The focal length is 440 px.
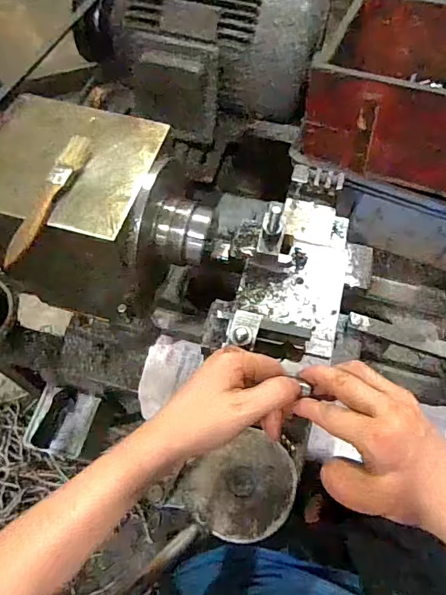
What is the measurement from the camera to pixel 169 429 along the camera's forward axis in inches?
12.18

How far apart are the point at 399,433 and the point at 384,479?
0.032 metres

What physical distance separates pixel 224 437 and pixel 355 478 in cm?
9.0

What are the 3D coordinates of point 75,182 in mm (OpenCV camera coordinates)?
(-141, -110, 431)

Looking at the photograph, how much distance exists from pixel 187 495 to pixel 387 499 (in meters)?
0.212

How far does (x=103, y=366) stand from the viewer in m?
0.686

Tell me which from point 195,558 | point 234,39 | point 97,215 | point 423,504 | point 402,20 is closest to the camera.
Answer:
point 423,504

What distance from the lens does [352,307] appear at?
59.6 centimetres

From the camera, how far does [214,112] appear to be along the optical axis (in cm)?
63.5

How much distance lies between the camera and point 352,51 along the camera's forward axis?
0.738 m

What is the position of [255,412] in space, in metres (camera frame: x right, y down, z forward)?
(0.023, 0.080, 0.312)

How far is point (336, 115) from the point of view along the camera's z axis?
23.90 inches

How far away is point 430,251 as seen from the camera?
722 mm

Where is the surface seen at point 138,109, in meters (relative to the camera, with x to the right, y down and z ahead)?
(-0.129, -0.291, 0.687)

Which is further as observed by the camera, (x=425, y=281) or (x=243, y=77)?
(x=425, y=281)

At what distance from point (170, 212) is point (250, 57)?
1.025ft

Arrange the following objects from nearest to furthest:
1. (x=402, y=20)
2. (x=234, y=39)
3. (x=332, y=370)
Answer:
1. (x=332, y=370)
2. (x=234, y=39)
3. (x=402, y=20)

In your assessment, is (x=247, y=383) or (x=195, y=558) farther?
(x=195, y=558)

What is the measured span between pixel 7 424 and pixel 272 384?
1178 mm

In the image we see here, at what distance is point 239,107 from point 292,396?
1.637 ft

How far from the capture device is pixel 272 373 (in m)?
0.345

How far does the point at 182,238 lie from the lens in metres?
0.472

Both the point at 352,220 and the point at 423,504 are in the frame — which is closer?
the point at 423,504
